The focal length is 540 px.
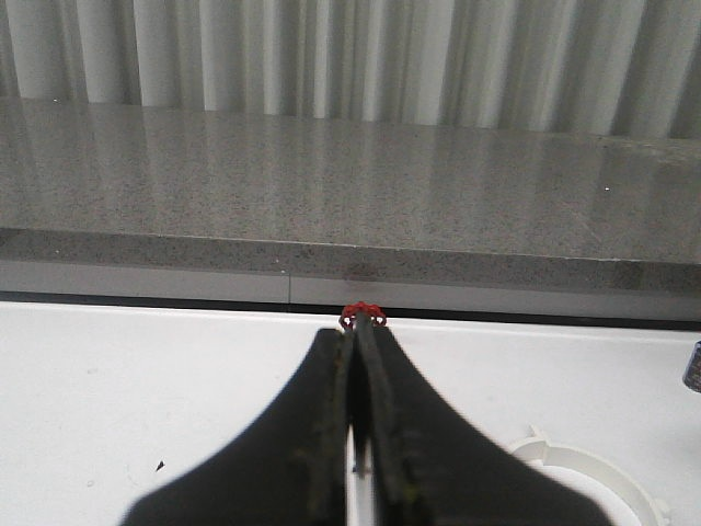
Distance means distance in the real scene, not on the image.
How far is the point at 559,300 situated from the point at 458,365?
0.161 m

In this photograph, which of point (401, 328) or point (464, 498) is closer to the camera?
point (464, 498)

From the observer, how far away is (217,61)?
3.715 ft

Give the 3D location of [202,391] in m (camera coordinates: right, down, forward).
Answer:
(-0.144, 0.146, 0.524)

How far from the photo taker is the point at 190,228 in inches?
24.74

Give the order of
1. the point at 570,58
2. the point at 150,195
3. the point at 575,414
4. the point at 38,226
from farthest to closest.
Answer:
the point at 570,58 > the point at 150,195 > the point at 38,226 > the point at 575,414

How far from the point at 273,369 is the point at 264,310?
109 mm

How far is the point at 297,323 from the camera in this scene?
0.635 m

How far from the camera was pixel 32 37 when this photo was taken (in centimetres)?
111.3

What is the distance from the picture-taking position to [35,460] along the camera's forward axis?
1.443 ft

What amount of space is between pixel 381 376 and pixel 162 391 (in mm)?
485

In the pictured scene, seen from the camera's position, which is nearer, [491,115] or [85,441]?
[85,441]

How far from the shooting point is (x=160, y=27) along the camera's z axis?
1.113 meters

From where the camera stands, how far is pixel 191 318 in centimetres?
63.1

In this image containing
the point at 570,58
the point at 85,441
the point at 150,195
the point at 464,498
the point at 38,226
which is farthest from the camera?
the point at 570,58

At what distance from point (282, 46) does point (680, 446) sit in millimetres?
968

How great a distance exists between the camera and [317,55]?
1.125 metres

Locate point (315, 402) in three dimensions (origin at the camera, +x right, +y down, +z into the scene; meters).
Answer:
(-0.005, 0.024, 0.081)

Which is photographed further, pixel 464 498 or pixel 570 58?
pixel 570 58

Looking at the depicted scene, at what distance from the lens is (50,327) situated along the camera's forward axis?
0.601 m

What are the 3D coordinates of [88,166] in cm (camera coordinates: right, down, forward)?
(-39.0, -11.1, 80.7)

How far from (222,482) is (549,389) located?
0.558m

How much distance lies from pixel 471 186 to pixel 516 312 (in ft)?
0.745
